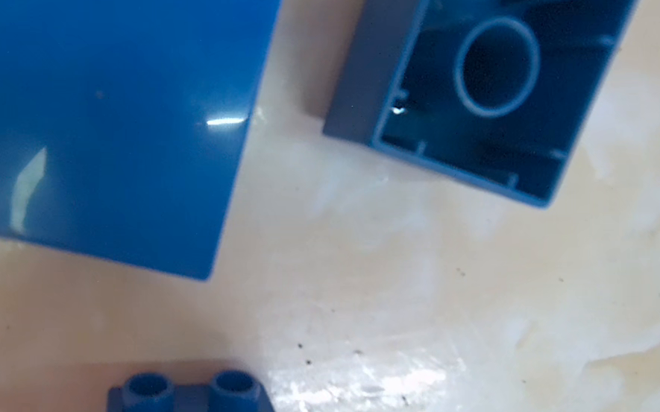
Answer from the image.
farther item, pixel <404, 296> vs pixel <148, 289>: pixel <404, 296>
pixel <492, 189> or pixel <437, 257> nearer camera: pixel <492, 189>
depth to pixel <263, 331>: 9.8 cm
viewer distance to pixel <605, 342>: 12.8 cm
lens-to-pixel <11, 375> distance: 8.1 cm
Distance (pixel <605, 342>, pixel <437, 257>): 4.7 cm
